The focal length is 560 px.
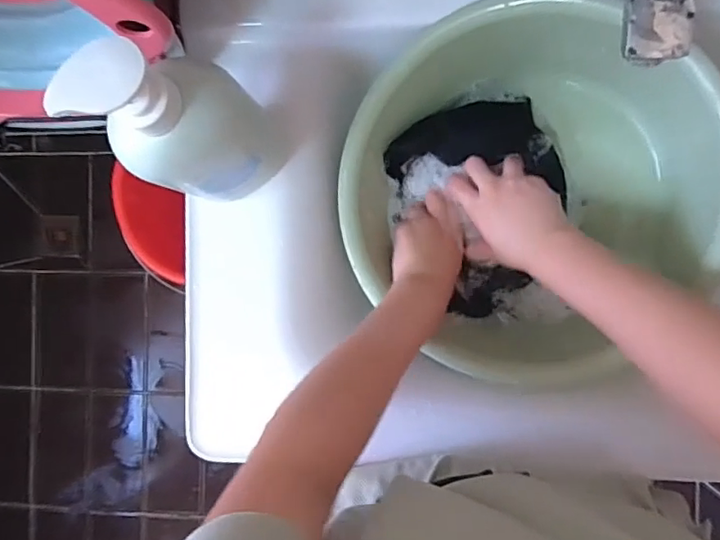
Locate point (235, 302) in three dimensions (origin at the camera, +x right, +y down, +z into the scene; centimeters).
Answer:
(-11.7, 3.0, 52.0)

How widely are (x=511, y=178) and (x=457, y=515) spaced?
12.00 inches

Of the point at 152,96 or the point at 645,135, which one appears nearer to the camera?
the point at 152,96

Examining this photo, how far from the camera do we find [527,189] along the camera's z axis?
49.1 cm

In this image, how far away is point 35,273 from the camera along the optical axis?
4.720ft

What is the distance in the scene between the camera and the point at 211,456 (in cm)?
50.6

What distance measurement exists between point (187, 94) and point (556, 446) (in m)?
0.360

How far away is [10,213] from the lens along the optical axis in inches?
58.01

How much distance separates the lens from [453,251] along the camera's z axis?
1.719 ft

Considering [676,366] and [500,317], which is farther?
[500,317]

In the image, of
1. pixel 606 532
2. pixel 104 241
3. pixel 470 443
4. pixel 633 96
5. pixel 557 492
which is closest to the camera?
pixel 606 532

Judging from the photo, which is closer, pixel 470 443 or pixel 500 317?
pixel 470 443

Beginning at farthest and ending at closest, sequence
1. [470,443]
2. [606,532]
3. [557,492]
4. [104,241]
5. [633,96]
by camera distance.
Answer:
[104,241] → [633,96] → [470,443] → [557,492] → [606,532]

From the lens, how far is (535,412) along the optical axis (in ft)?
1.459

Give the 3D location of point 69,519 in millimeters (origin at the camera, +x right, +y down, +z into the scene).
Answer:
(-748, 641, 1431)

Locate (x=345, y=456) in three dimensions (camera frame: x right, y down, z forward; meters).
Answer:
(-0.010, 0.126, 0.376)

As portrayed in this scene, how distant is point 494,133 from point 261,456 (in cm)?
36.4

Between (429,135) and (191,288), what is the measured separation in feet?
0.866

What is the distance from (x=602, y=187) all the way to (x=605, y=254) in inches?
5.13

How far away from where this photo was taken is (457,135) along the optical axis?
1.753ft

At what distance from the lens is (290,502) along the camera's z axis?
0.342 metres

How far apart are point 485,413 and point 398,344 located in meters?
0.100

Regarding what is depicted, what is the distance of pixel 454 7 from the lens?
0.457 metres
